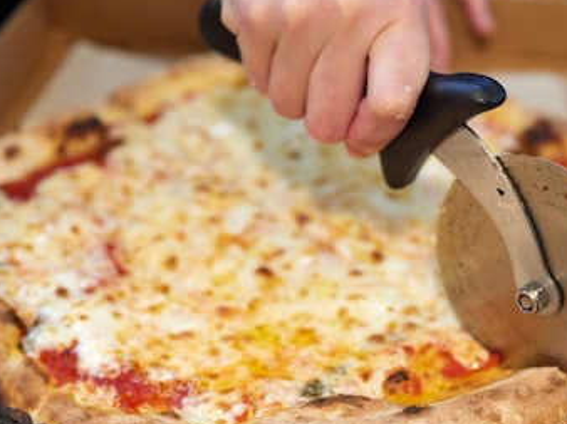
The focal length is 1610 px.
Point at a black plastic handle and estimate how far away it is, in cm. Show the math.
Position in the image: (425, 118)
Endpoints: (200, 31), (462, 124)
Size in pixels = sqrt((462 - 200)**2 + (124 - 31)**2) = 278 px
Real size ~ 10.7 cm
Depth = focal length * real size / size in pixels = 1610 * 10.7 / 278 = 62.0 cm
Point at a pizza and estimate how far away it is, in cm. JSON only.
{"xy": [230, 295], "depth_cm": 68.6}
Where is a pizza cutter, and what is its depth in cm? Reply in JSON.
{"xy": [525, 247], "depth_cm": 61.0}
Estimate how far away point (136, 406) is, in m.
0.63
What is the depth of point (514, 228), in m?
0.61
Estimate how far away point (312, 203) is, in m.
0.75
